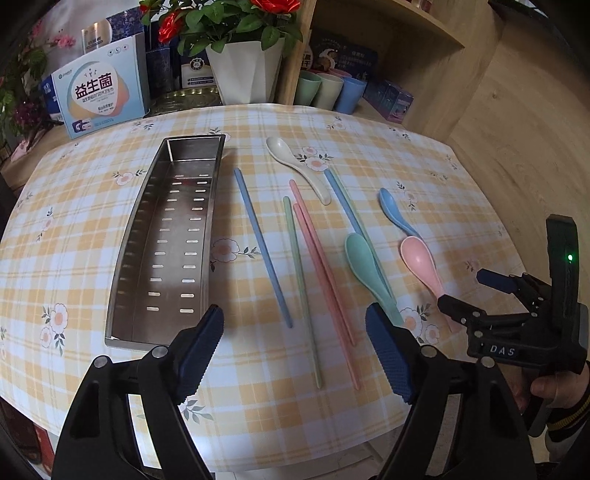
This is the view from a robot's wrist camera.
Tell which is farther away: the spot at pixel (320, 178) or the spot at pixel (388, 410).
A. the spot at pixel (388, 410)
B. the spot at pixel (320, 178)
B
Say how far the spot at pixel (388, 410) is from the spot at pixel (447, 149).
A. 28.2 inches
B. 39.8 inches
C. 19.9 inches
A
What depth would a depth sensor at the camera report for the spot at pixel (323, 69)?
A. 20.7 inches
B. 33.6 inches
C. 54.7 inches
A
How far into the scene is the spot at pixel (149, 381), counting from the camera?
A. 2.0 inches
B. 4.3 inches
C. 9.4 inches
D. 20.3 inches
A
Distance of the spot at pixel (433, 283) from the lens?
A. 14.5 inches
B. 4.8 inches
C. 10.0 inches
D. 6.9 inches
C
